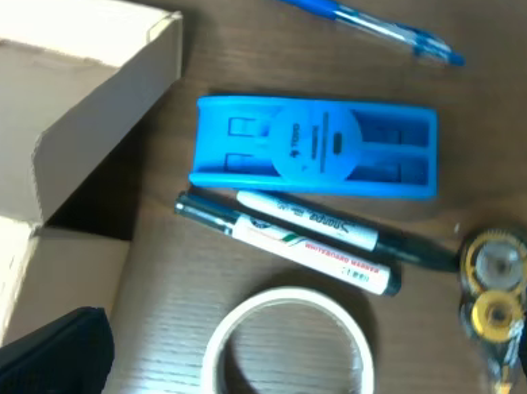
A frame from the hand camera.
Question: How much distance separates the camera from the blue pen seen at x=427, y=45?
Answer: About 0.283 m from the camera.

Question: Looking at the picture, what's the actual width of the blue tape dispenser seen at x=280, y=143?
Answer: It's about 0.053 m across.

Question: Measure the blue tape dispenser seen at x=280, y=143 for me, longest side.
Answer: Roughly 0.142 m.

Question: what depth is the blue tape dispenser seen at x=280, y=143 at
Answer: Depth: 0.249 m.

